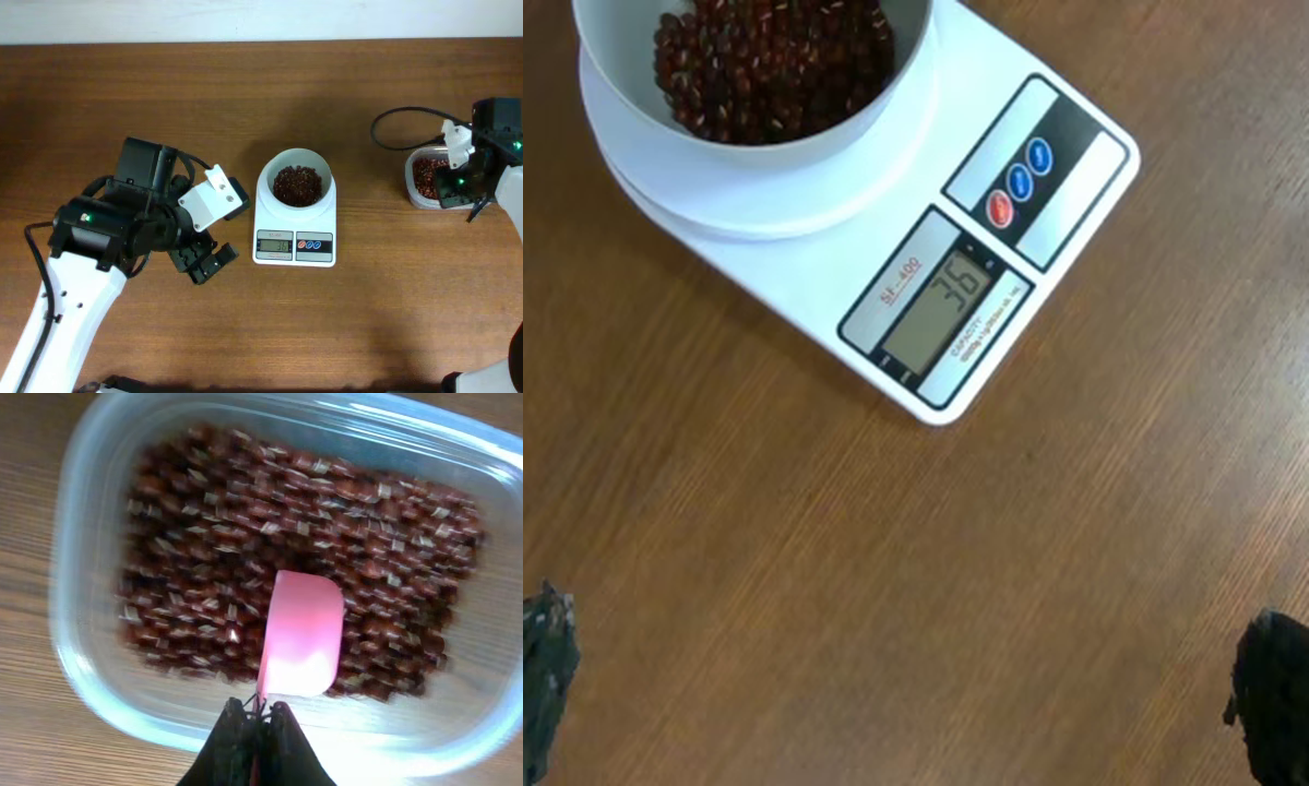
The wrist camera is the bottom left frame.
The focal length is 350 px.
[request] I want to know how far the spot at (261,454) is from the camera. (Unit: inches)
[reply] About 4.8 in.
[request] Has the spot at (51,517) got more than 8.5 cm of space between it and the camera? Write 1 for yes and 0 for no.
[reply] 1
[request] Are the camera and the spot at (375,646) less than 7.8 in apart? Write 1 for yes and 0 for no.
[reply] 1
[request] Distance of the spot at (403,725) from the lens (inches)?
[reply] About 7.9 in.
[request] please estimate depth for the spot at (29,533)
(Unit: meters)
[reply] About 0.169 m.
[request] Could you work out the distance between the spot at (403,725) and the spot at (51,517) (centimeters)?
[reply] About 21.6 cm.
